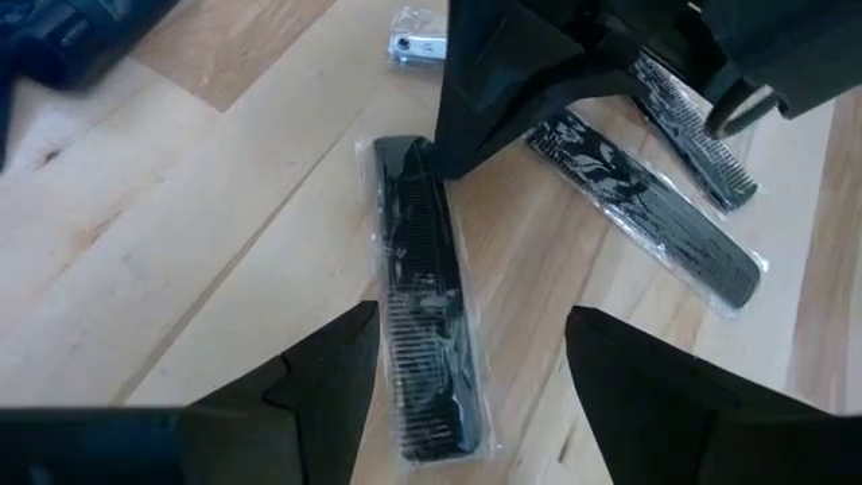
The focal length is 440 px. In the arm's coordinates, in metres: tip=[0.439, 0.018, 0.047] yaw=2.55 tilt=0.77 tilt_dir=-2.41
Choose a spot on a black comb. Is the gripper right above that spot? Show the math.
Black comb: pixel (433, 368)
Spot straight below the gripper: (424, 351)
Error right in the picture ≈ 0.003 m
Error up in the picture ≈ -0.006 m
Picture right, in the arm's axes = (cos(yaw), sin(yaw)) = (cos(2.55), sin(2.55)) = (-0.830, 0.558)
Picture up, in the arm's axes = (-sin(yaw), cos(yaw)) = (-0.558, -0.830)
Move = error right * picture right + error up * picture up = 0.003 * (-0.830, 0.558) + (-0.006) * (-0.558, -0.830) = (0.001, 0.007) m
New position = tip + move = (0.439, 0.018) + (0.001, 0.007) = (0.440, 0.025) m
Distance to move = sqrt(0.001^2 + 0.007^2) = 0.007 m
Lined up (within 0.02 m)? 0.007 < 0.02, so yes
